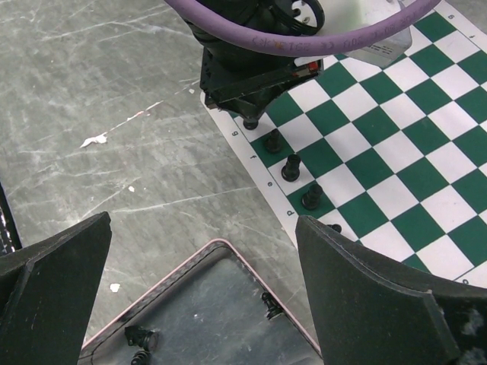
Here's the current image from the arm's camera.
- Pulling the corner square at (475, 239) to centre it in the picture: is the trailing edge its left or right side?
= right
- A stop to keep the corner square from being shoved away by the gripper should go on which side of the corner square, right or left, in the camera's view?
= right
